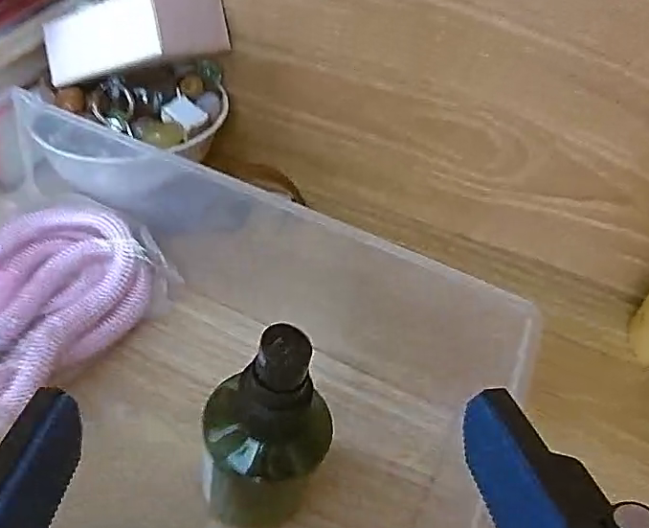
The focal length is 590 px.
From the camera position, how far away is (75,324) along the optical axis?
227 millimetres

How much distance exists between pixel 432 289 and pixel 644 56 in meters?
0.16

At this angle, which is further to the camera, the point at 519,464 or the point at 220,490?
the point at 220,490

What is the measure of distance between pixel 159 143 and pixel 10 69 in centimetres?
9.3

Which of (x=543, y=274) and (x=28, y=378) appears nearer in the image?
(x=28, y=378)

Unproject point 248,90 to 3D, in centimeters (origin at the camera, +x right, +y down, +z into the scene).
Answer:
(-4.3, -10.1, 33.2)

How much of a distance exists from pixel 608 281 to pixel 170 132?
0.26m

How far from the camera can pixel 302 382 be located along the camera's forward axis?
0.513 ft

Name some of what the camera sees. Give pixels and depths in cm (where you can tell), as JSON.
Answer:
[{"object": "bagged rope", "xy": [39, 313]}, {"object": "bottle", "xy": [268, 432], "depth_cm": 16.4}]

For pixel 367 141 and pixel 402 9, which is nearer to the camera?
pixel 402 9

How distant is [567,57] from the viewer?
10.32 inches

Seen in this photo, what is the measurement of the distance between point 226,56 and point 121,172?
11.1 centimetres

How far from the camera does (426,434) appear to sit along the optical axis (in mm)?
248

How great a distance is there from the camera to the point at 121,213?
26.5 cm

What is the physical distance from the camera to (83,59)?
263 millimetres

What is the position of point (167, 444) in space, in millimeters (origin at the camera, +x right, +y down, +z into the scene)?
(-62, 73, 225)

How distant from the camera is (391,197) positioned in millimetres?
346

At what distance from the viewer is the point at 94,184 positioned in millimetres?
267
